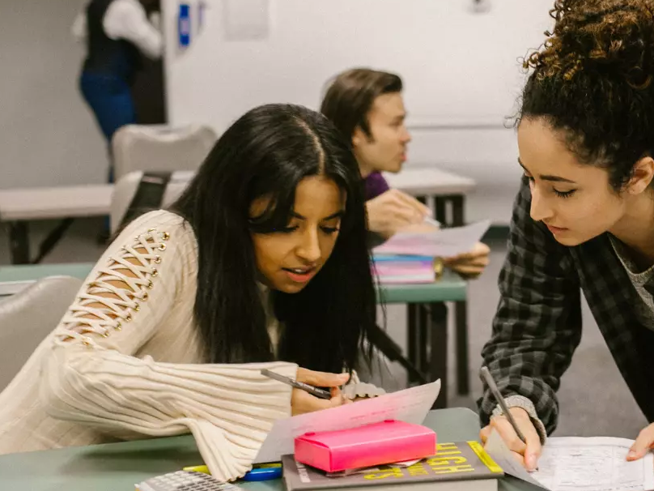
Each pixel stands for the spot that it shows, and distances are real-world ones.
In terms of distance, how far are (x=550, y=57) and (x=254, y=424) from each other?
1.89ft

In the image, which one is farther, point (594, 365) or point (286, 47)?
point (286, 47)

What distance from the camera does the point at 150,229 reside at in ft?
5.53

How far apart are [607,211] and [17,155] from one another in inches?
333

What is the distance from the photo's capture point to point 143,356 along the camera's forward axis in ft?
5.51

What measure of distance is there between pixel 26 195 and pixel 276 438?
11.3 ft

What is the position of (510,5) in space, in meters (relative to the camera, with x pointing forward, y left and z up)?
(7.28, -1.11, 1.45)

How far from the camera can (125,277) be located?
1628 millimetres

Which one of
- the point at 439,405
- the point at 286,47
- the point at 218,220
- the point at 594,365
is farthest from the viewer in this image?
the point at 286,47

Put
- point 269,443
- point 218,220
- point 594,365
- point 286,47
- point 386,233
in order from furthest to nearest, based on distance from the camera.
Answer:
point 286,47, point 594,365, point 386,233, point 218,220, point 269,443

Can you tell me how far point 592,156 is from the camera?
4.65ft

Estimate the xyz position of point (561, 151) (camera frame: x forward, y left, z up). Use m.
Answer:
(1.42, -0.28, 0.11)

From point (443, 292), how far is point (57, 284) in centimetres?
106

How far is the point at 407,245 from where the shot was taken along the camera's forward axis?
297 centimetres

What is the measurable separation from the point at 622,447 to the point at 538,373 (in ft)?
0.67

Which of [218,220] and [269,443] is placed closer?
[269,443]

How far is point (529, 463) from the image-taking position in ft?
4.60

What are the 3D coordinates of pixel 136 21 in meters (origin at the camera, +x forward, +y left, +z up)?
(7.14, 1.08, 1.28)

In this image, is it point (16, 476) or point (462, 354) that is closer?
point (16, 476)

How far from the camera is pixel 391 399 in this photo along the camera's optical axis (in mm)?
1398

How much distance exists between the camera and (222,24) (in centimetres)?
741

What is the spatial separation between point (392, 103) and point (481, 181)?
14.3 feet

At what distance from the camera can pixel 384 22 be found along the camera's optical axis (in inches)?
289
